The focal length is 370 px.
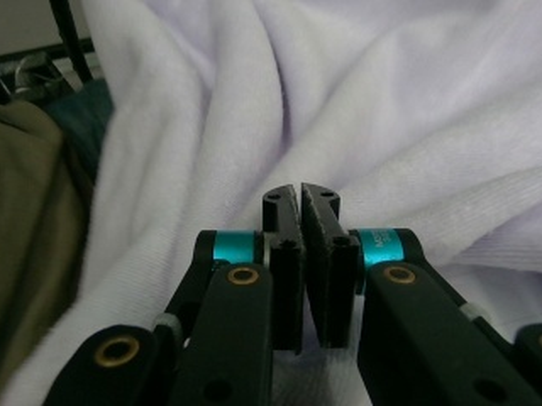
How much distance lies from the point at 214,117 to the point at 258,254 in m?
0.11

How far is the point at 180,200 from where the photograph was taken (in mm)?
167

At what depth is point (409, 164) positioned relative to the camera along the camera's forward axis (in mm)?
157

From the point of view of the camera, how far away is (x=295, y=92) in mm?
199

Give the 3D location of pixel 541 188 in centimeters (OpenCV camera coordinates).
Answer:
(9.5, -0.5, 13.3)

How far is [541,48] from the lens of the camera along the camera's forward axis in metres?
0.20

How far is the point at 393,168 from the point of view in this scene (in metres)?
0.16

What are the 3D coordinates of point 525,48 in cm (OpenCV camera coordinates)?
(13.5, -8.2, 19.9)

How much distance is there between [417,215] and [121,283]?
4.53 inches

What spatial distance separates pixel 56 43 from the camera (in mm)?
1264

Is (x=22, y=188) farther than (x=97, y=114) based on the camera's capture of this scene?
No

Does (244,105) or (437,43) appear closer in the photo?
(244,105)

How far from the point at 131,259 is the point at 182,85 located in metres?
0.11

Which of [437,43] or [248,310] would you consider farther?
[437,43]

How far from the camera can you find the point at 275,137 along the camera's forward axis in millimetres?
180

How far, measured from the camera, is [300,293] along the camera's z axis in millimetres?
83

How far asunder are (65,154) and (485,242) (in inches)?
11.36
